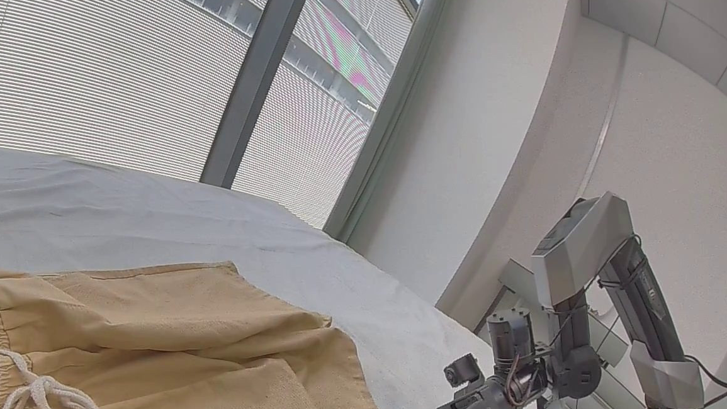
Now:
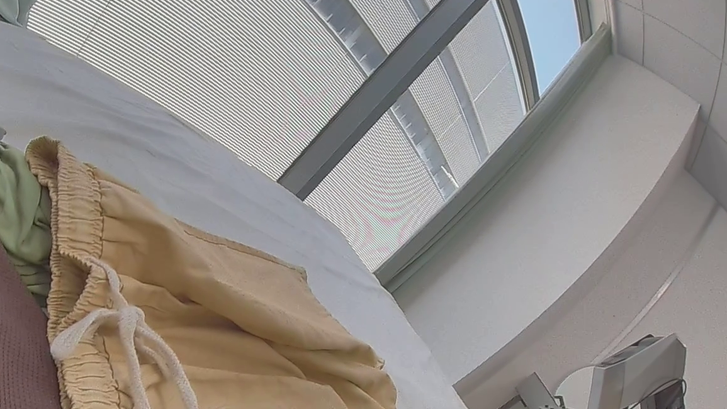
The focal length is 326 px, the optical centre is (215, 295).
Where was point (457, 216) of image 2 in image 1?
[382, 145]
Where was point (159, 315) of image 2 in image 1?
[79, 369]
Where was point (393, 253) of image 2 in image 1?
[338, 195]
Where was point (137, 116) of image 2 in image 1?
[36, 180]
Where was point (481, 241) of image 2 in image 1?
[412, 159]
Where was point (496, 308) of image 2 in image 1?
[450, 215]
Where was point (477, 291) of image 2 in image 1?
[426, 206]
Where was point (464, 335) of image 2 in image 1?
[430, 251]
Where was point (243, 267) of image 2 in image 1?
[164, 287]
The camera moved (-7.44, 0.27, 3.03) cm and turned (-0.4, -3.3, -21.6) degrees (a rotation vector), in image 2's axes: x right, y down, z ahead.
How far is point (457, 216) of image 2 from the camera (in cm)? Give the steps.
Same point in image 1: (382, 145)
Lens distortion: too large to triangulate
Depth by eye ≈ 171.1 cm
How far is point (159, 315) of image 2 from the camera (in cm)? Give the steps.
Same point in image 1: (79, 369)
Lens distortion: too large to triangulate
Depth by eye ≈ 22.8 cm
